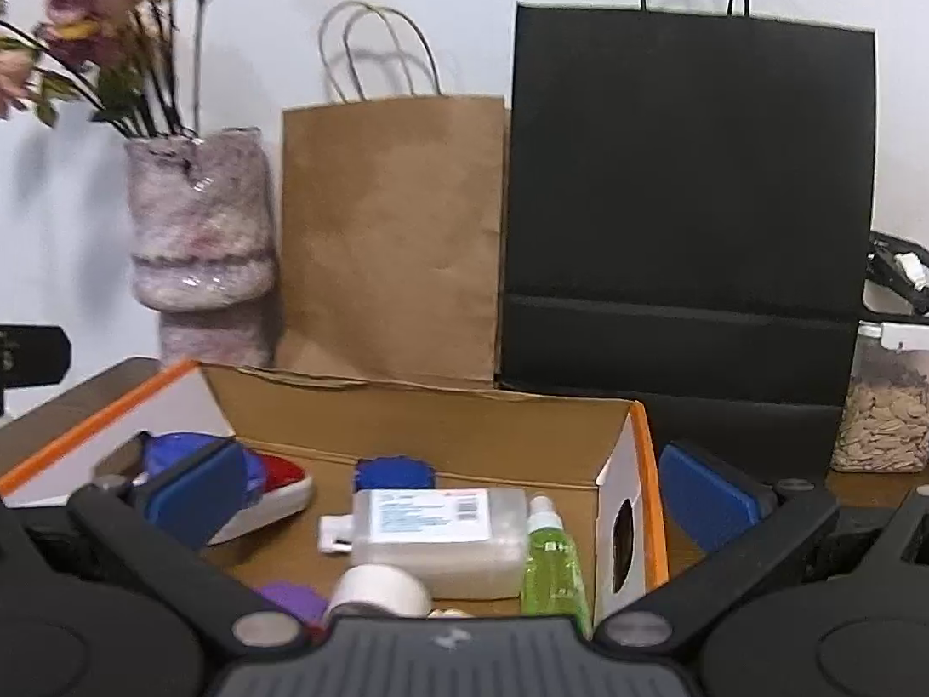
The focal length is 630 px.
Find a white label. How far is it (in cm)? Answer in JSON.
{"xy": [403, 515], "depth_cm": 28.1}
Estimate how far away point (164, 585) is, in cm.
6.1
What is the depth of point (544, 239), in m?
0.418
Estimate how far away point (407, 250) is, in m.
0.482
